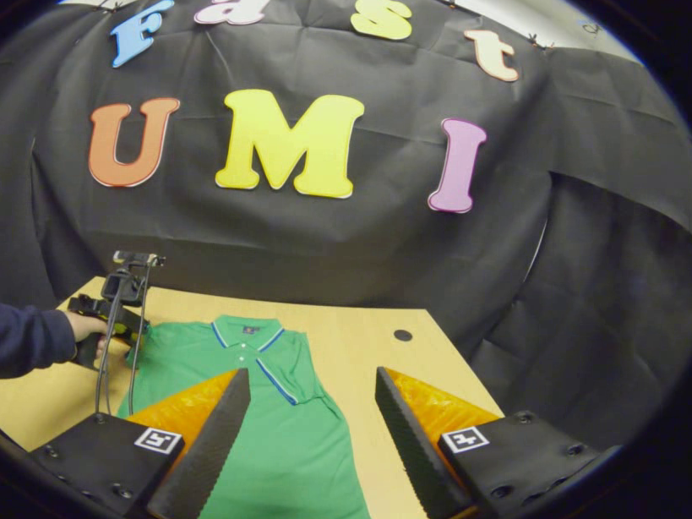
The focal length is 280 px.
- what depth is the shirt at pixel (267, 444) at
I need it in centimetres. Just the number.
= 32.0
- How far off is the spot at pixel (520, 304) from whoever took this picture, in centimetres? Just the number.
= 83.5
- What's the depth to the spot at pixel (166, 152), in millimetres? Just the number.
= 534
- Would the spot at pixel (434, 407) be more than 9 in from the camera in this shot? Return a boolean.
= False
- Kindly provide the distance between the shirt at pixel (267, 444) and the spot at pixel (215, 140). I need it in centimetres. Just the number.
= 74.3
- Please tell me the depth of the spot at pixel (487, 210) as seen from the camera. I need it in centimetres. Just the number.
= 74.6
